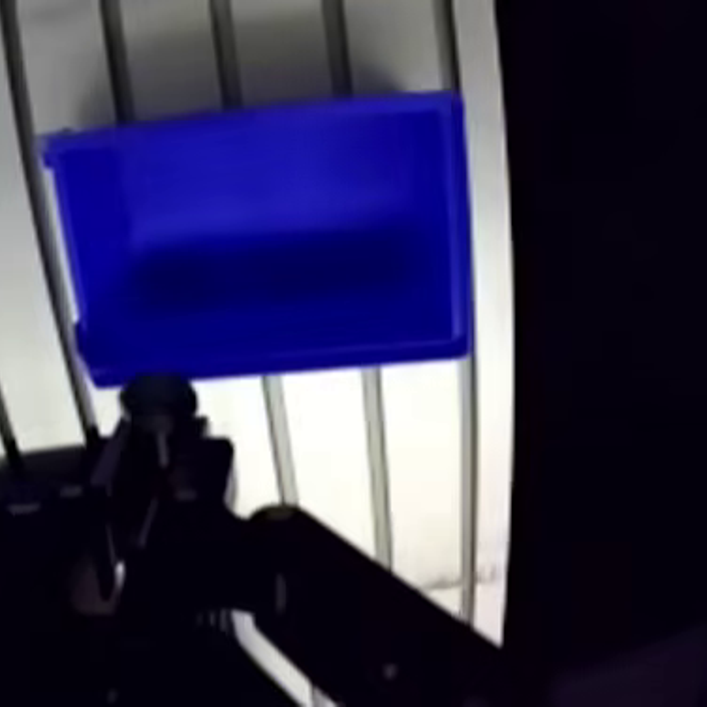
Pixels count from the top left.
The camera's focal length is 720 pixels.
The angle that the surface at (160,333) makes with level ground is 83 deg.
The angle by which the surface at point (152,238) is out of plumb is 88 deg.
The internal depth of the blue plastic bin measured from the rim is 3 inches.
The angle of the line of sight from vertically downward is 22 deg.
